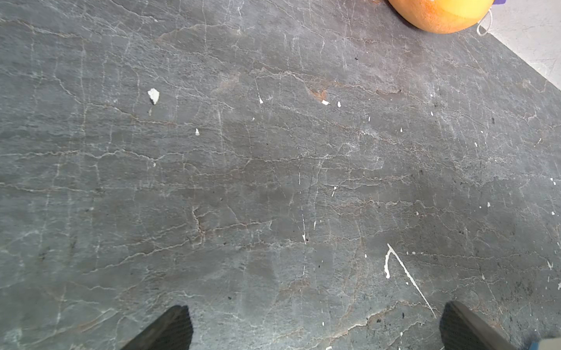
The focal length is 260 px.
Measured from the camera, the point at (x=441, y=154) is 25.8cm away.
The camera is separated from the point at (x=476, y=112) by 30.4cm.
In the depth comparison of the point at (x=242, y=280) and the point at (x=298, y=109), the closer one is the point at (x=242, y=280).
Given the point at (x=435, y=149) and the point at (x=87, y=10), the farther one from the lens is the point at (x=435, y=149).
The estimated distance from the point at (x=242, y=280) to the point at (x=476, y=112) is 33.6cm.
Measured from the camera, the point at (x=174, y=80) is 18.9cm away.
